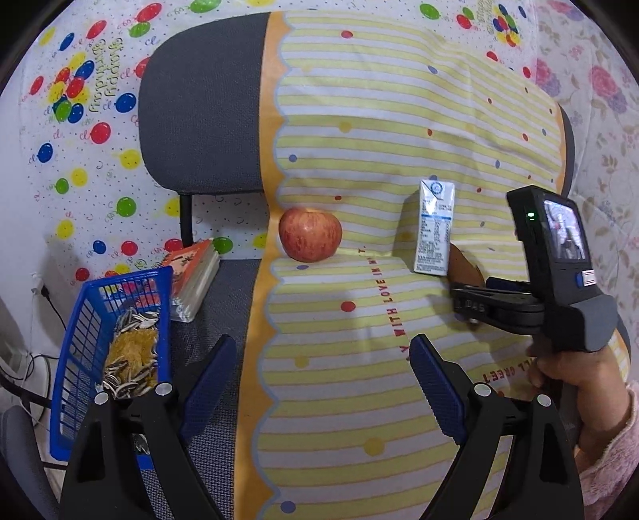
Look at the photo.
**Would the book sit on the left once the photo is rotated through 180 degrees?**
no

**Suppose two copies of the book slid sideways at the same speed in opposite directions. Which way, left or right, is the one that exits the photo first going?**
left

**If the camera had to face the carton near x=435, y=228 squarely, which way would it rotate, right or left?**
right

